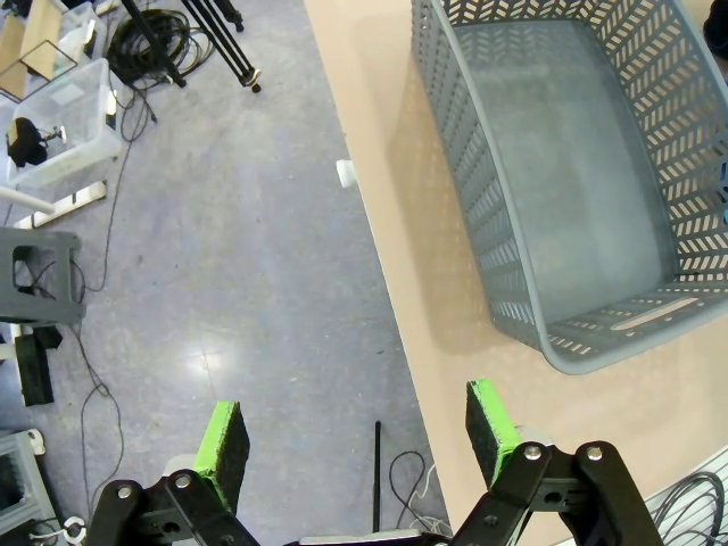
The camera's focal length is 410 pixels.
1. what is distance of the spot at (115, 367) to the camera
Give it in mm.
1229 mm.
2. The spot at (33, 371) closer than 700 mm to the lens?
No.
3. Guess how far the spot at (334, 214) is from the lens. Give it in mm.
1219 mm.
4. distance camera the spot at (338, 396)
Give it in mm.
1187 mm.
